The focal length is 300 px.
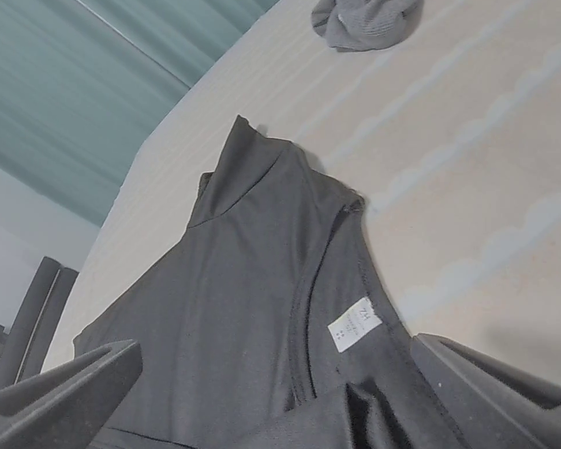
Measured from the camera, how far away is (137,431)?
0.256 m

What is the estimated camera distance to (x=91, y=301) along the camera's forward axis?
631mm

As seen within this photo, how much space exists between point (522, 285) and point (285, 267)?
158 mm

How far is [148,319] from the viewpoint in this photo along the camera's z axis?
14.00 inches

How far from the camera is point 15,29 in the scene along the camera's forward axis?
1.143 m

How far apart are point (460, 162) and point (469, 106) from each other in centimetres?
5.0

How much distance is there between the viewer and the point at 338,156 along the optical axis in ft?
0.859

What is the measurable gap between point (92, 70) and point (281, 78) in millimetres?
1631

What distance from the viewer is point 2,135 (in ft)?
5.415

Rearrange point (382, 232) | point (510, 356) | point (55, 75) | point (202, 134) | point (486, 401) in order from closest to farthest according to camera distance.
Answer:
point (486, 401), point (510, 356), point (382, 232), point (202, 134), point (55, 75)

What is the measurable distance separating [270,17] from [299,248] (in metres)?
0.979

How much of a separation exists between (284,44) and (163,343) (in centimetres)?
58.9

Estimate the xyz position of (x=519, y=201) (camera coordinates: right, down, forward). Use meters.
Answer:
(0.130, -0.010, 0.137)

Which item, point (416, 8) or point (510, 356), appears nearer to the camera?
point (510, 356)

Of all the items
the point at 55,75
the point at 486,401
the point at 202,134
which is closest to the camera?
the point at 486,401

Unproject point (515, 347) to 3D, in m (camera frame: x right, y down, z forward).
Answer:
(0.106, 0.057, 0.111)

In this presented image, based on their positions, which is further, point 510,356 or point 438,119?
point 438,119

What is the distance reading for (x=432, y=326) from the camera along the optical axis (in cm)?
14.4

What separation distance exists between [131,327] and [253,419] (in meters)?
0.277

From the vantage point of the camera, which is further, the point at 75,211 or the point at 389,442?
the point at 75,211

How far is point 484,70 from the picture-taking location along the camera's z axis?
18.4 centimetres

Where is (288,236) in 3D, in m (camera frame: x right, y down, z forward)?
(0.007, 0.010, 0.248)

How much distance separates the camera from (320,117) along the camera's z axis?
12.41 inches
